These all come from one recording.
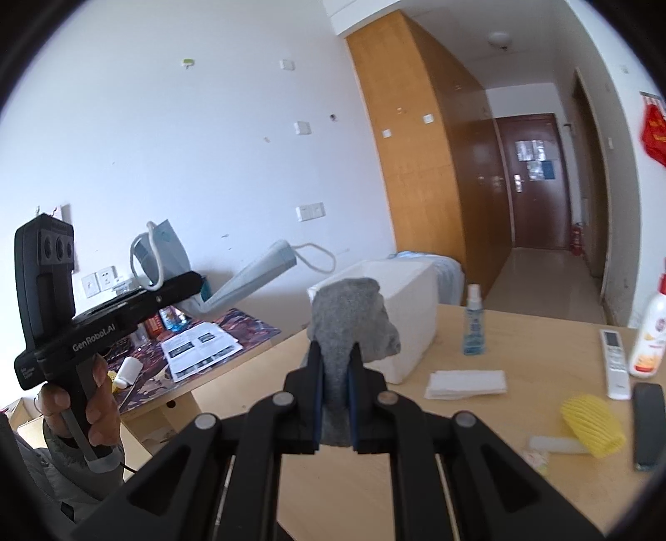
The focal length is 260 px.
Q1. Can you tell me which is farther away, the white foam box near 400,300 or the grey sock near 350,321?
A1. white foam box

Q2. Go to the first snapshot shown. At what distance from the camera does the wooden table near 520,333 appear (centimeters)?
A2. 40.4

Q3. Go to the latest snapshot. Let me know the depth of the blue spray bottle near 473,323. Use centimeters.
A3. 38.5

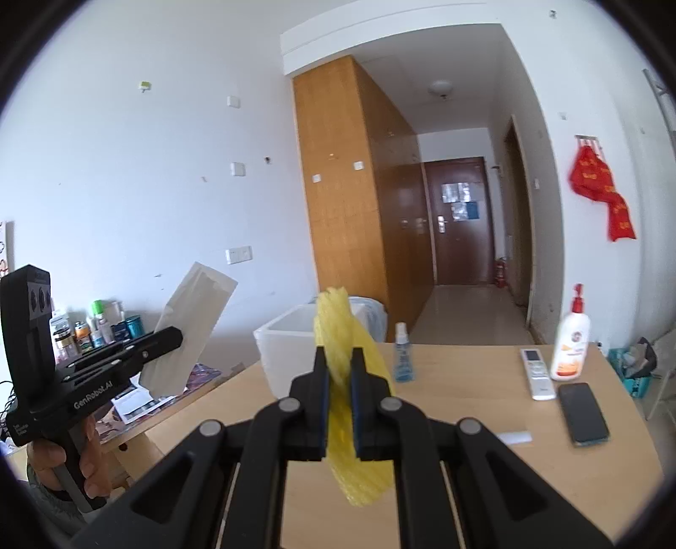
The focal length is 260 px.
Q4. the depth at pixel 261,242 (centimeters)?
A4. 158.0

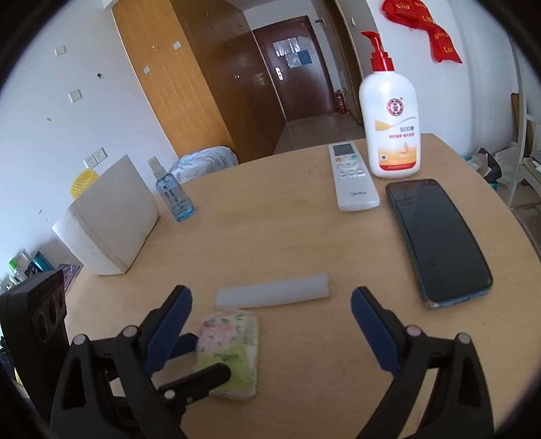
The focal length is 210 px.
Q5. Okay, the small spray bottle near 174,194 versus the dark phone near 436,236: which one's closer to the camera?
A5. dark phone

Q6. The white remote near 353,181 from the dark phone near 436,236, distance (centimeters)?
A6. 12.4

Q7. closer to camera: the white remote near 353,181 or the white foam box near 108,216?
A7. white remote

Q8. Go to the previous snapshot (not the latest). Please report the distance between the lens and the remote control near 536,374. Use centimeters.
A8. 38.0

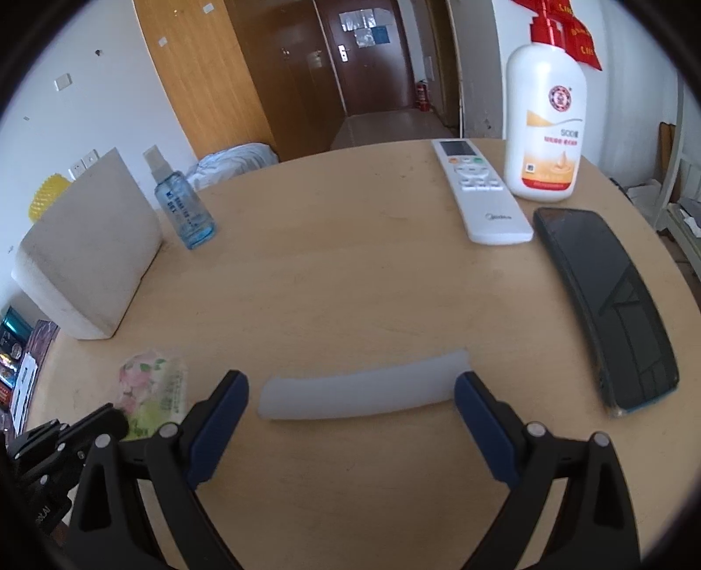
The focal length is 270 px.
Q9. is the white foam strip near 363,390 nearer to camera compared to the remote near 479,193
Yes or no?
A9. yes

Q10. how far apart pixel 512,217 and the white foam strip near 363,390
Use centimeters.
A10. 15.1

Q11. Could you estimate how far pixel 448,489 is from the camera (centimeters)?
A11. 9.0

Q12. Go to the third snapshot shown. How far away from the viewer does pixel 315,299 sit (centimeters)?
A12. 16.7

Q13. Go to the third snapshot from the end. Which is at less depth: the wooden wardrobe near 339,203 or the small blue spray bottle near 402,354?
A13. small blue spray bottle

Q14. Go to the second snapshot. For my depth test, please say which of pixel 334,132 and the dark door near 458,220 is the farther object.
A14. dark door near 458,220

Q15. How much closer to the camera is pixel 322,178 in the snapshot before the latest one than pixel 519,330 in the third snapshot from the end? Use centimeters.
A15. 173.3

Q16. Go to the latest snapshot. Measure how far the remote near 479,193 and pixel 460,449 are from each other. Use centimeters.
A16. 17.7

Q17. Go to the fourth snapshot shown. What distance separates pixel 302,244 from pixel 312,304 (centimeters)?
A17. 6.6

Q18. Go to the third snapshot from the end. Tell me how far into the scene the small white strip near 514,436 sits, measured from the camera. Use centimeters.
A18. 27.6

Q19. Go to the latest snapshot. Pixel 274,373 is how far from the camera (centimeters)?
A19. 14.7

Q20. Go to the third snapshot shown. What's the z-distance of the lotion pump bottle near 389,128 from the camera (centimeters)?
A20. 19.7

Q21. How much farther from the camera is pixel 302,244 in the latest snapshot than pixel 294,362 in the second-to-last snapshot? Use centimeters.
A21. 8.5

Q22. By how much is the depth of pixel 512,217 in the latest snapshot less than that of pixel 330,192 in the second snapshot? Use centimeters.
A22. 171.3

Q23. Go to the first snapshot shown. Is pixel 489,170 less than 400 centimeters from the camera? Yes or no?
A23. yes

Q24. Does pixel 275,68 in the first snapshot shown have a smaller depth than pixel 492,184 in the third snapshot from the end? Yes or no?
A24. yes

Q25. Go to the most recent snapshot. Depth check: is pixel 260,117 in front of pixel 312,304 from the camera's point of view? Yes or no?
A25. no

